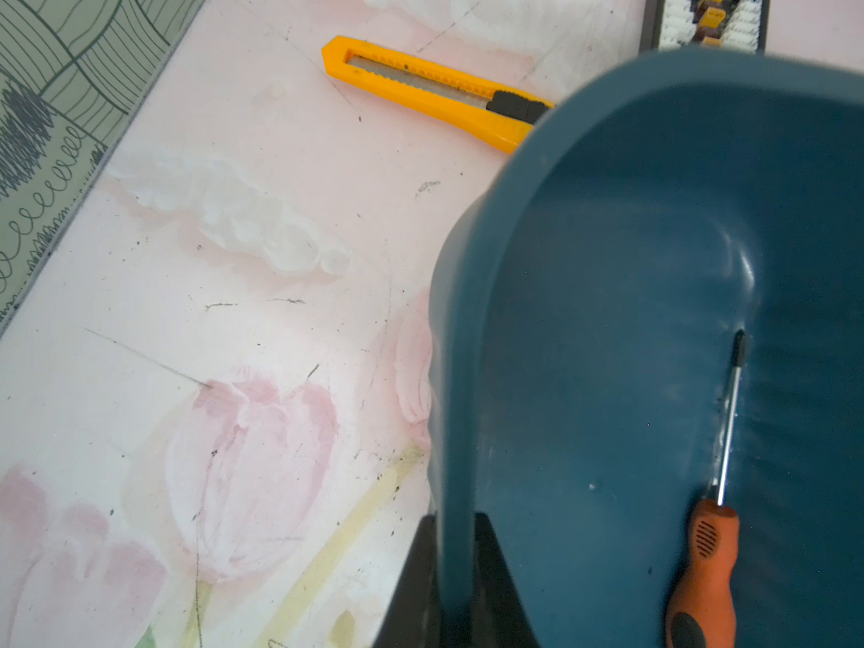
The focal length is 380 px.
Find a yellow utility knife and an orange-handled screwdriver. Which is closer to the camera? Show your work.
Yellow utility knife: pixel (434, 92), depth: about 22.2 cm
Orange-handled screwdriver: pixel (702, 577), depth: about 16.7 cm
Depths: 16.7 < 22.2
Closer to the camera: orange-handled screwdriver
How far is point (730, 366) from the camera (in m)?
0.162
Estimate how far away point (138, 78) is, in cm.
26.6
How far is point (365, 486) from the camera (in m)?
0.199
